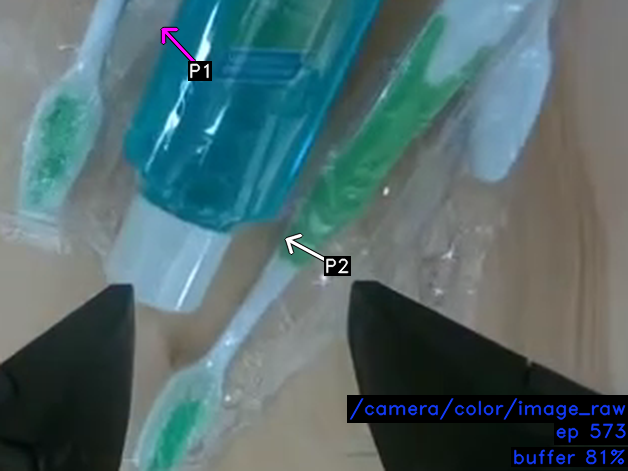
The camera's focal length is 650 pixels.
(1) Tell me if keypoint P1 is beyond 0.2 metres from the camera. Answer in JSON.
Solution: {"result": false}
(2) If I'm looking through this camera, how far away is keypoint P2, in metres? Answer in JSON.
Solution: {"result_m": 0.157}
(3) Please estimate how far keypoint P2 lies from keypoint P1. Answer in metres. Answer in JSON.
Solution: {"result_m": 0.057}
